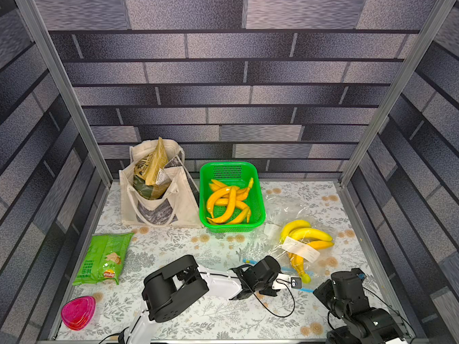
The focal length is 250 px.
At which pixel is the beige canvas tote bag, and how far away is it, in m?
(177, 206), 0.920 m
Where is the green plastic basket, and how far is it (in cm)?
(235, 174), 121.5 cm
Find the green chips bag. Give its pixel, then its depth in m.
(105, 256), 0.904 m
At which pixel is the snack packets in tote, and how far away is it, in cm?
(147, 167), 95.1 cm
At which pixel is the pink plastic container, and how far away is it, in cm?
(76, 313), 73.5 cm
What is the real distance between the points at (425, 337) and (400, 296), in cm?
13.9
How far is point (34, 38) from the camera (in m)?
0.757
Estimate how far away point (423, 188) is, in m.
0.796
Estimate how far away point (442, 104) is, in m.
0.731
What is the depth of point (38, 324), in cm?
78.7
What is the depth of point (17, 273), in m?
0.699
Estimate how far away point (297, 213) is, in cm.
107.7
